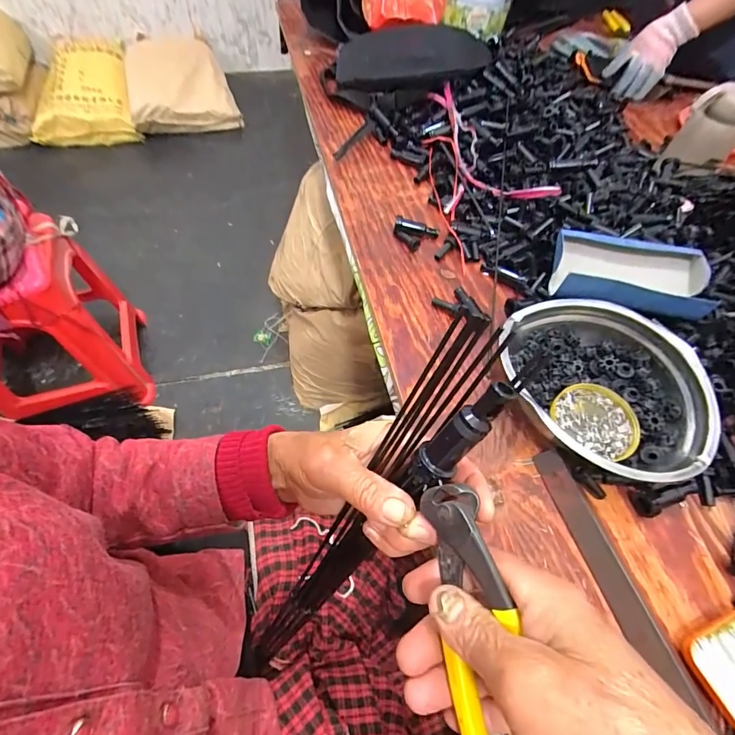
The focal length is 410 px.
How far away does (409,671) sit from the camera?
20.2 centimetres

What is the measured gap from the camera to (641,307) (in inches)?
19.63

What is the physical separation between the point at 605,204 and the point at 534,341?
261 mm

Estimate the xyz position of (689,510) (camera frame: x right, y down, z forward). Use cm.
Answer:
(32.4, 14.6, 43.4)

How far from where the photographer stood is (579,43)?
109.5 cm

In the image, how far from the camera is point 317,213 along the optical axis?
3.140 feet

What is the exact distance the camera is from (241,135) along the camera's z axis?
90.56 inches

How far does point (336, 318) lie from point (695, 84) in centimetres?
93.6

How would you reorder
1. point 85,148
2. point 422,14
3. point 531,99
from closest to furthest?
point 531,99, point 422,14, point 85,148

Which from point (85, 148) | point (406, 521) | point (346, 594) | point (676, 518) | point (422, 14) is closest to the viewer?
point (406, 521)

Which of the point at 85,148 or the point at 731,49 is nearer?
the point at 731,49

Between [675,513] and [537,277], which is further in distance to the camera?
[537,277]

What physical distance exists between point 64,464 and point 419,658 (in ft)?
0.889

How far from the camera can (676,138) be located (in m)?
0.717

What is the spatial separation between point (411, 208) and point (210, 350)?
104.4cm

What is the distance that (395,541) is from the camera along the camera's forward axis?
0.241m

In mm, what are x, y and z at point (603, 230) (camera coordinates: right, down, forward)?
(307, -179, 562)

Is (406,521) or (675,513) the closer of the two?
(406,521)

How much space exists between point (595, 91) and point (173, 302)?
58.87 inches

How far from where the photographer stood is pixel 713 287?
1.784ft

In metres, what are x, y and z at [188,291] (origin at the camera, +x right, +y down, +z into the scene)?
(-0.756, -0.319, 1.673)

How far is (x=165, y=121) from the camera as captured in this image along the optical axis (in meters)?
2.247

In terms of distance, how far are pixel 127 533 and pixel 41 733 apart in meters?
0.184
